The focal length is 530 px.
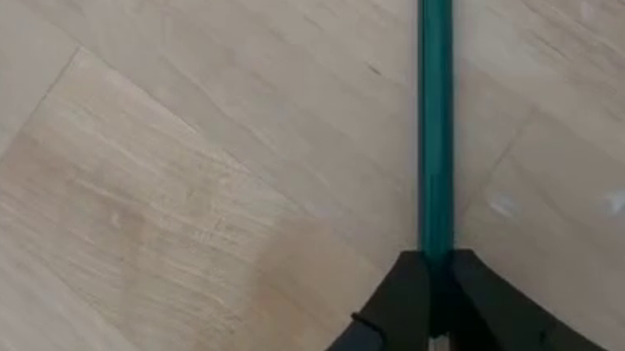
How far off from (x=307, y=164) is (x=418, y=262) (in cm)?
2.6

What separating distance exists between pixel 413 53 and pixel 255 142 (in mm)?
32

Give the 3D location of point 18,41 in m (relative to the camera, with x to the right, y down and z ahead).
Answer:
(-0.055, -0.025, 0.109)

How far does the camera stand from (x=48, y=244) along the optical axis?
106mm

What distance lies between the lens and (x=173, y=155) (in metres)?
0.100

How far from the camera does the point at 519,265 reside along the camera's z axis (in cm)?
8.5

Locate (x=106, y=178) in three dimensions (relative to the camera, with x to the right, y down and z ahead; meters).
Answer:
(-0.038, 0.001, 0.103)

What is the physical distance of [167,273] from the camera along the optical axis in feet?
0.328

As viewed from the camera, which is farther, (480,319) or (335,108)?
(335,108)

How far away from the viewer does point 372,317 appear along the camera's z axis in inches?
2.91

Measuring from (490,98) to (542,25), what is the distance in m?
0.015

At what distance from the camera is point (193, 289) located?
0.099 m

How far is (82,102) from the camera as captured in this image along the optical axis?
10.5cm

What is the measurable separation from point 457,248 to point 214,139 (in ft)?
0.156

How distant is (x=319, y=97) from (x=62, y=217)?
0.054 m

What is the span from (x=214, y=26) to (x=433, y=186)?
1.92 inches

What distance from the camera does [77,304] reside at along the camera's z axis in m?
0.104

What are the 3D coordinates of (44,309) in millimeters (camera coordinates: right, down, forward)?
(-50, 25, 106)

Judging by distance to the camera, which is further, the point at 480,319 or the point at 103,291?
the point at 103,291

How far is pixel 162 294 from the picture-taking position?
0.329 ft

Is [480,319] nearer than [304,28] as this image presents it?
Yes
